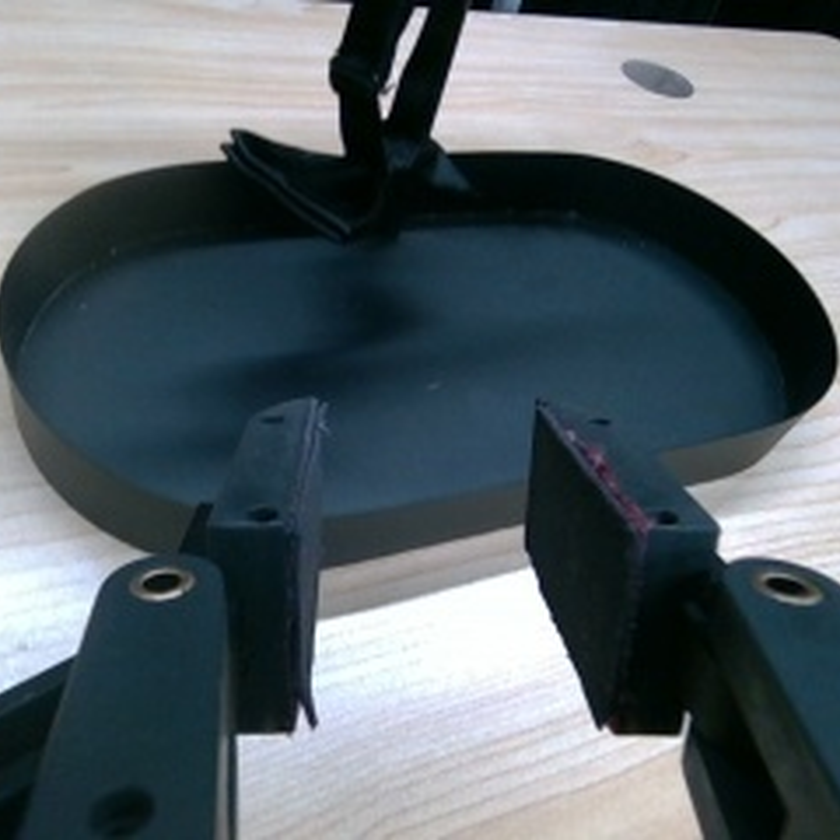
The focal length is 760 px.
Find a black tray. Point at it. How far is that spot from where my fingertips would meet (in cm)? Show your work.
Where the fingertips would meet: pixel (418, 471), depth ~ 11.4 cm
Black tray: pixel (582, 288), depth ~ 31.8 cm
Forward = object depth - fingertip depth = 31.8 - 11.4 = 20.4 cm
Right of the fingertips ~ 8.6 cm
Down from the fingertips ~ -6.3 cm
Total distance = sqrt(forward**2 + right**2 + down**2) = sqrt(20.4**2 + 8.6**2 + (-6.3)**2) = 23.0 cm
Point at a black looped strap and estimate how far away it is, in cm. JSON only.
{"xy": [341, 190], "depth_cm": 24.2}
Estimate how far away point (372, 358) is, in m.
0.267
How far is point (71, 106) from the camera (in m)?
0.336
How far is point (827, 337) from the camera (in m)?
0.285
